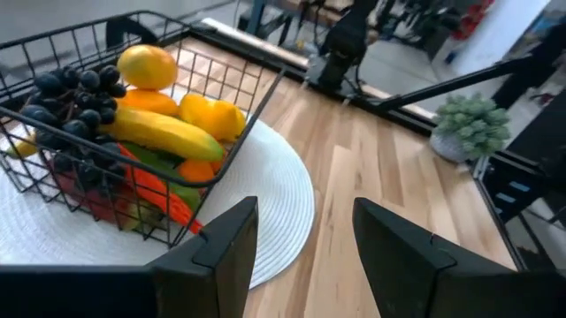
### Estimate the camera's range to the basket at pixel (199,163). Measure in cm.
Approximately 32.9 centimeters.

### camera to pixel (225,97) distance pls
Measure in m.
Roughly 0.530 meters from the viewpoint.

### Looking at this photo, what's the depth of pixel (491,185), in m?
The depth is 0.728 meters.

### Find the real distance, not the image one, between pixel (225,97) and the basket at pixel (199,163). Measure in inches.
The distance is about 9.3 inches.

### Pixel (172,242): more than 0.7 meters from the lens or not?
no

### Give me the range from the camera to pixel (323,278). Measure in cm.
It's 31.8 centimeters away.

